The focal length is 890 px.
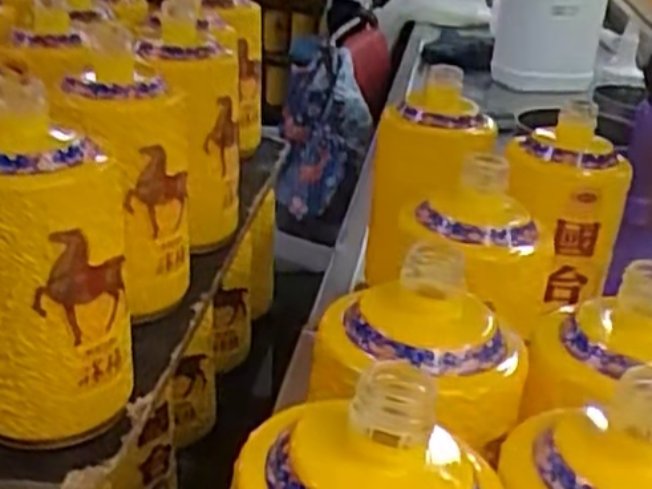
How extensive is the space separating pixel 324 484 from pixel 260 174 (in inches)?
23.64

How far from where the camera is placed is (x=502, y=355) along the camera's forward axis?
35.2 centimetres

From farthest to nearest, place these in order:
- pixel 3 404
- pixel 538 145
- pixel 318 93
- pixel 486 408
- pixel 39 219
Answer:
pixel 318 93 > pixel 538 145 > pixel 3 404 > pixel 39 219 > pixel 486 408

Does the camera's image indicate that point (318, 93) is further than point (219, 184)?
Yes

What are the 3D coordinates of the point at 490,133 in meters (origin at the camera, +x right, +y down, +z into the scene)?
(0.118, -0.080, 0.635)

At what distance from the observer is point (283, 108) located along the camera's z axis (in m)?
1.276

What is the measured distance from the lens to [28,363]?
1.468 ft

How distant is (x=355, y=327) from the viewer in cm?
35.9

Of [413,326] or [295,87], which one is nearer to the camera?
[413,326]

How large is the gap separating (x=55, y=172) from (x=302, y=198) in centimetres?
81.0

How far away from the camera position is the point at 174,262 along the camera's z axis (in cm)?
59.3

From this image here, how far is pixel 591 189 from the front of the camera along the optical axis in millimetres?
562

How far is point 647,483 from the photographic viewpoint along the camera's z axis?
27.4cm

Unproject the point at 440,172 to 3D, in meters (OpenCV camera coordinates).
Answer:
(0.085, -0.054, 0.662)

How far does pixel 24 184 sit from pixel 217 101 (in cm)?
23.6

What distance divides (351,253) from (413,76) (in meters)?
0.670

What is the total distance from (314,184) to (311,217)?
0.046 metres

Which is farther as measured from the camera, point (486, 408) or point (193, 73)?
point (193, 73)

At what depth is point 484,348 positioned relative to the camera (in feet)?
1.144

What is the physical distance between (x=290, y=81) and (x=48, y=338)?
870 millimetres

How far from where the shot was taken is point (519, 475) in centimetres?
29.4

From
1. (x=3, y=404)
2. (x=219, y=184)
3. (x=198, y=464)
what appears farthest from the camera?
(x=198, y=464)

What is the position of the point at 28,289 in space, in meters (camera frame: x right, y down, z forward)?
(-0.143, 0.021, 0.431)
